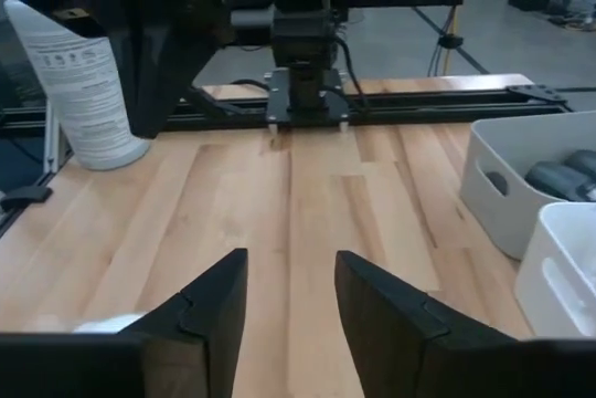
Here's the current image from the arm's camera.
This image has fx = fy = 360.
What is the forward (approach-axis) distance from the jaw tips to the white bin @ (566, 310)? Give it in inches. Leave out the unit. 4
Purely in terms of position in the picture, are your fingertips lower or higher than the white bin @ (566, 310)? Higher.
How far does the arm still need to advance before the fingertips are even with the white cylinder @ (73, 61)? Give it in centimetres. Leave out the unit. 34
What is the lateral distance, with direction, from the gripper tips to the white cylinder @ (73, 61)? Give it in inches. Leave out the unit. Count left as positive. +9
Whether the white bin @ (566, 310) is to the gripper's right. Yep.
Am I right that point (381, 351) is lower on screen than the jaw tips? Yep.
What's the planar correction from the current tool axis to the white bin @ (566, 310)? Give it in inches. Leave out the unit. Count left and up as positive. (-7, -4)
